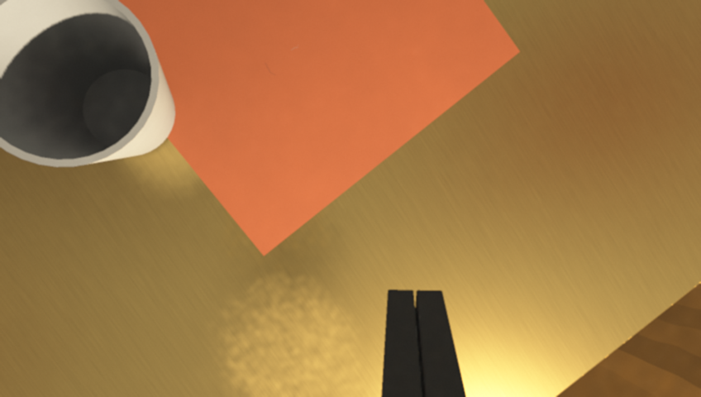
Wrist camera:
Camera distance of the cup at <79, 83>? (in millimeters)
273 mm
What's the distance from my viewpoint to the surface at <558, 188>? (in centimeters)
33.3 cm
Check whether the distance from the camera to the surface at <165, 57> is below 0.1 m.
nope
